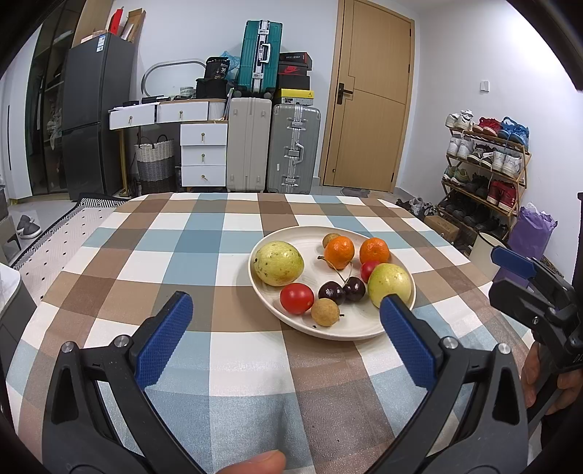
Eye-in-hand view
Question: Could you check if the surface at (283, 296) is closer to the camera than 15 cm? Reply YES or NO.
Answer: NO

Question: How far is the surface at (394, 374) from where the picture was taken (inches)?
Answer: That's 6.0 in.

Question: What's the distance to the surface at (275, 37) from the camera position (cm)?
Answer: I'd say 123.5 cm.

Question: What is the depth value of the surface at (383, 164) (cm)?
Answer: Estimated at 227.7 cm.

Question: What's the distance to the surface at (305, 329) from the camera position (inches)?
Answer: Maybe 6.8 in.

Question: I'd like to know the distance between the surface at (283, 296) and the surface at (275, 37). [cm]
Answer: Close to 183.2 cm.

